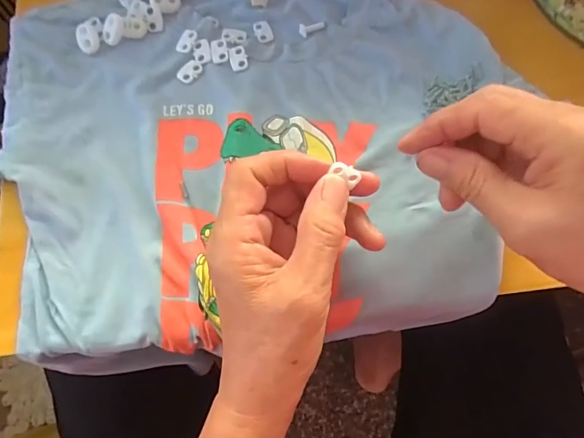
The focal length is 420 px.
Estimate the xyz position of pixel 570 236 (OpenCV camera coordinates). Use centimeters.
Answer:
(12.2, 0.8, 18.3)

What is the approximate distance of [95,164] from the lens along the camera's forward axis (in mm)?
281

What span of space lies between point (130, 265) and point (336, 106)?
17.6cm

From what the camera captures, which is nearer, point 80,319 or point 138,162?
point 80,319

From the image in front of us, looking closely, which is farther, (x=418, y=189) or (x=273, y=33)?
(x=273, y=33)

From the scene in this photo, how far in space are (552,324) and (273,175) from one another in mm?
268

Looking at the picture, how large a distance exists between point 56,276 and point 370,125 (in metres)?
0.229

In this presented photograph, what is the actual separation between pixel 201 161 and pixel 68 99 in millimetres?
107

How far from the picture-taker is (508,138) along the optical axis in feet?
0.638

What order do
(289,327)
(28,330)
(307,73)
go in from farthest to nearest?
(307,73)
(28,330)
(289,327)

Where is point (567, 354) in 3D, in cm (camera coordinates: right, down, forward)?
(21.6, 10.6, 32.8)

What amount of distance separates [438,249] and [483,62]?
139mm

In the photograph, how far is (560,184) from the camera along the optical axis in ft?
0.593

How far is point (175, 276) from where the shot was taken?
26.0 centimetres

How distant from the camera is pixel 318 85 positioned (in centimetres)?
30.0

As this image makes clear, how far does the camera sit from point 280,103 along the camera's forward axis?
0.969 ft

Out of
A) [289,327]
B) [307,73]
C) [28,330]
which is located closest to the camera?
[289,327]

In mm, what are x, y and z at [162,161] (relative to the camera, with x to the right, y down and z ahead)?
(-88, -39, 283)

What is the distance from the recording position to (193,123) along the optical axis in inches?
11.57

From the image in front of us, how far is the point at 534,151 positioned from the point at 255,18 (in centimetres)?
22.6

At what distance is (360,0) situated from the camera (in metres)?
0.317

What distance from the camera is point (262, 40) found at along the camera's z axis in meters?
0.314

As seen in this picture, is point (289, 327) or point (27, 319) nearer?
point (289, 327)
